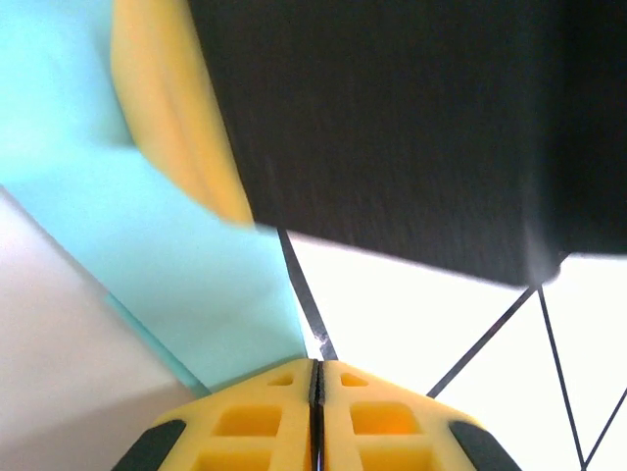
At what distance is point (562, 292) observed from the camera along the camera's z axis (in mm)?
168

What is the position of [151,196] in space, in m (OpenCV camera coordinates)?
(-0.030, -0.008, 0.073)

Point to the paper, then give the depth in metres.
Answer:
(167, 255), 0.076 metres

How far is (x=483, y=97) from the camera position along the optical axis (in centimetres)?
2.9

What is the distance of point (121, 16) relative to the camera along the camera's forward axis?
4.7 centimetres

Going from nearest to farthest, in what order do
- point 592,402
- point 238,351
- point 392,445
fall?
1. point 392,445
2. point 238,351
3. point 592,402

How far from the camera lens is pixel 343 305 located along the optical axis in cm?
10.1

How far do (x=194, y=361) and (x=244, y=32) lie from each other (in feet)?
0.22

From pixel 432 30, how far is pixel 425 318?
103 millimetres

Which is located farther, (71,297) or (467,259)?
(71,297)

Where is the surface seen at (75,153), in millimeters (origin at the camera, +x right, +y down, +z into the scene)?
(-41, -15, 67)

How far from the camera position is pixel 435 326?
12.1cm

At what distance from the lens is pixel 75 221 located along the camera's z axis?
6.7 centimetres

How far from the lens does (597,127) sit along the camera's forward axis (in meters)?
0.03

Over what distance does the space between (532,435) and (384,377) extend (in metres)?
0.09

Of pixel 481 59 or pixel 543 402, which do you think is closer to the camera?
pixel 481 59

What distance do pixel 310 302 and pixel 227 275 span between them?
0.02 meters

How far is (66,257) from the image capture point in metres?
0.07
